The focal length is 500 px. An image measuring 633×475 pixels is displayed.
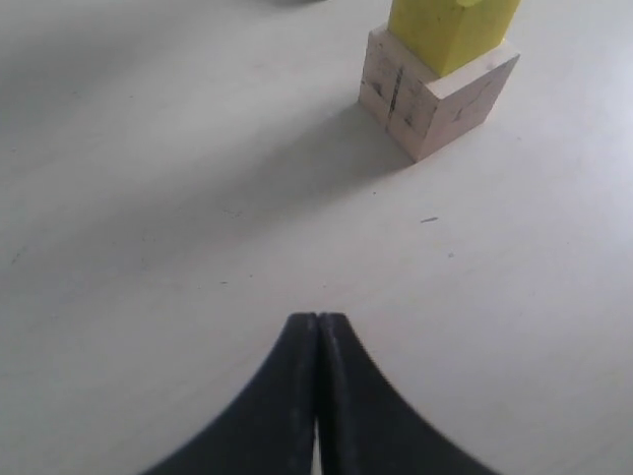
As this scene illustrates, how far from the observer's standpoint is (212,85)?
43.8cm

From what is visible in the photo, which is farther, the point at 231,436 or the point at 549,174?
the point at 549,174

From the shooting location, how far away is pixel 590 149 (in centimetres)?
42.5

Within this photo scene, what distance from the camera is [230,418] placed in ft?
0.24

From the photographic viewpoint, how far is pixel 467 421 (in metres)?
0.33

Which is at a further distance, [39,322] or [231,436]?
[39,322]

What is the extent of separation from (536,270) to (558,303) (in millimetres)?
28

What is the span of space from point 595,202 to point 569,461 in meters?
0.20

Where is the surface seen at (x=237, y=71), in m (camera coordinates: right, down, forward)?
(-0.071, -0.149, 0.446)

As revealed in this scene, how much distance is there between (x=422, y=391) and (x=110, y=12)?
16.98 inches

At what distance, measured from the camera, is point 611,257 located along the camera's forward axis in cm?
38.4

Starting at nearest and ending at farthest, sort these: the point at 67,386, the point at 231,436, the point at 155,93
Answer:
the point at 231,436, the point at 67,386, the point at 155,93

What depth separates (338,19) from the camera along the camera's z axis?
0.48m

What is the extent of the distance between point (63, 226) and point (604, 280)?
40.5cm

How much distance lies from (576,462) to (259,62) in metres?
0.39

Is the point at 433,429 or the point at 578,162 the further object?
the point at 578,162

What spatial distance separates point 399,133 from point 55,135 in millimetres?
282

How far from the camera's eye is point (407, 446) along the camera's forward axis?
0.07 meters

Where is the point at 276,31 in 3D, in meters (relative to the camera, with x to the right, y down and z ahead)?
(-0.037, -0.195, 0.468)

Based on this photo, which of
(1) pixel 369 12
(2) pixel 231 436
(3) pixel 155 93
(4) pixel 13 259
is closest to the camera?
(2) pixel 231 436

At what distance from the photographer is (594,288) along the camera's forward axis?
1.226 ft

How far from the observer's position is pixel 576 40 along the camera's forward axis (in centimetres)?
47.7

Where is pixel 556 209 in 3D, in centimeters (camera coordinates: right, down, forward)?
(19.1, -2.3, 40.0)
